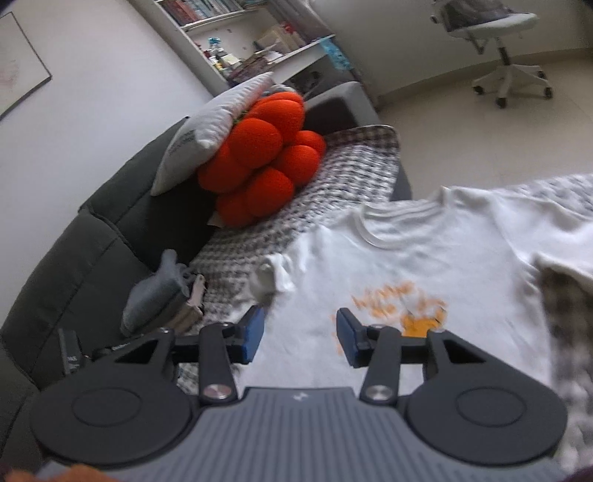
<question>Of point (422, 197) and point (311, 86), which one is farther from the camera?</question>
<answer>My answer is point (311, 86).</answer>
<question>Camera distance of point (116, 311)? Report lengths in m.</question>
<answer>Depth: 0.66 meters.</answer>
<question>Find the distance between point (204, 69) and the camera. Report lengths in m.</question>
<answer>The depth is 1.22 meters.</answer>
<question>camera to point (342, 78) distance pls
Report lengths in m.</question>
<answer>1.79 meters.</answer>
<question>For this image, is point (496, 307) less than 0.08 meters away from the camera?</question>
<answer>No</answer>
